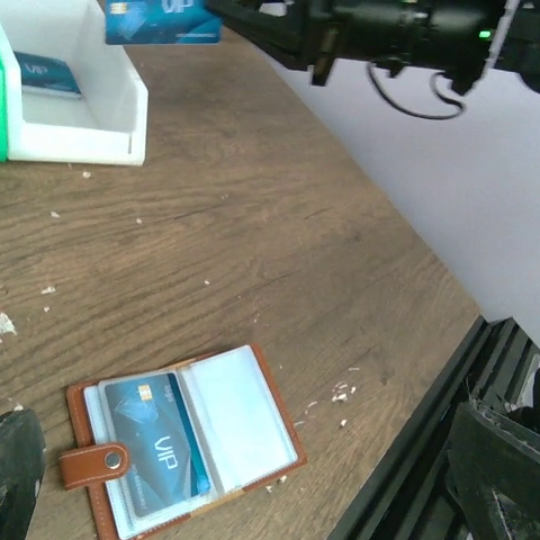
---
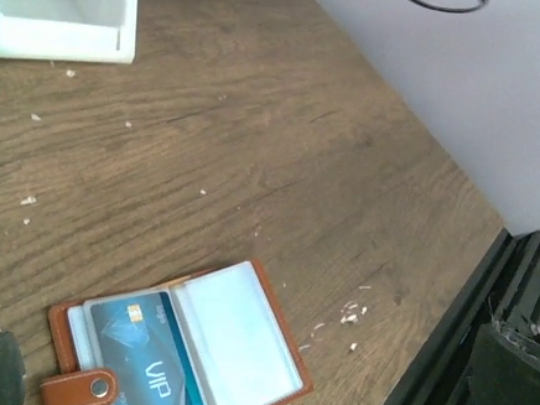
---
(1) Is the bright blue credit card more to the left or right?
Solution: left
